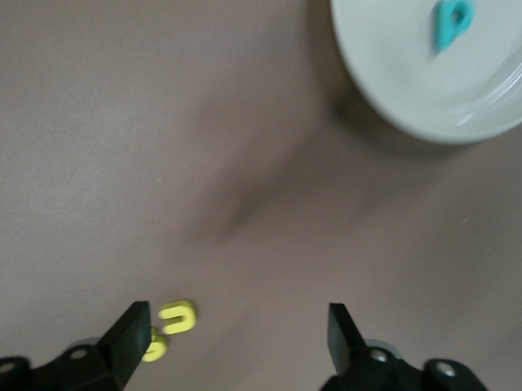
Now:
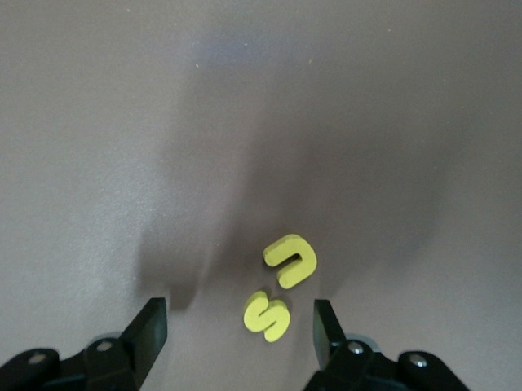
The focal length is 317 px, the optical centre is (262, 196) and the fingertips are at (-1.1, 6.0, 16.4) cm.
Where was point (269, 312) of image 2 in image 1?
[151, 344]
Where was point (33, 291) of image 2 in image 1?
out of view
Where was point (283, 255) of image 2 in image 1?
[173, 314]
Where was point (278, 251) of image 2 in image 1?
[170, 311]
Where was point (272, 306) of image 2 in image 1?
[155, 340]
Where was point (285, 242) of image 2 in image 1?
[178, 306]
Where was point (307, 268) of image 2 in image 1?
[185, 326]
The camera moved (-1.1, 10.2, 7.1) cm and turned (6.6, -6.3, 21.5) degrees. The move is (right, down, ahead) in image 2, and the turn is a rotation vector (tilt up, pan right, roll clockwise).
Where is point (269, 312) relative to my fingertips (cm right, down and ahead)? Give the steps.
In image 1: (151, 344)
Lens distortion: small
Without the rotation = (151, 344) rotated by (-6.6, 6.3, -21.5) degrees = (253, 413)
Shift in y = 413 - 312 = 101 px
Pixels from centre = 413 - 196 = 217 px
Depth = (focal length * move down - pixels from centre * move ahead) / shift = (317 * 10.2 - 217 * 7.1) / 101 = (3233.4 - 1540.7) / 101 = 1692.7 / 101 = 16.8 cm
Right of the camera = (x - centre x) * depth / focal length = (269 - 262) * 16.8 / 317 = 0.4 cm
Down from the camera = (y - centre y) * depth / focal length = (312 - 196) * 16.8 / 317 = 6.1 cm
From the fingertips = (right, down, depth) - fingertips = (0.4, 6.1, 16.8) - (-1.1, 6.0, 16.4) = (1.5, 0.1, 0.4) cm
If I closed now, would that point be between the fingertips? yes
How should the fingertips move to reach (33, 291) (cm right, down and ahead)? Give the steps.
In image 1: out of view, so can't triangulate
Depth by eye ~ 15.9 cm
Right of the camera ~ -11.7 cm
Down from the camera ~ 4.8 cm
From the fingertips = (right, down, depth) - fingertips = (-11.7, 4.8, 15.9) - (-1.1, 6.0, 16.4) = (-10.6, -1.2, -0.5) cm
If I closed now, would that point be between the fingertips? no
